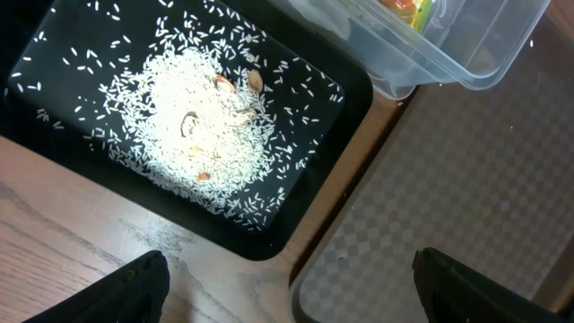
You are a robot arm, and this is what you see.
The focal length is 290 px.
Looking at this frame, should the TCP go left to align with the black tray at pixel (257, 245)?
yes

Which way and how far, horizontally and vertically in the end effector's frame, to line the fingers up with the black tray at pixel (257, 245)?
left: 2.8 centimetres, down: 11.4 centimetres

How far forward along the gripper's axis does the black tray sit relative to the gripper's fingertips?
13.6 centimetres

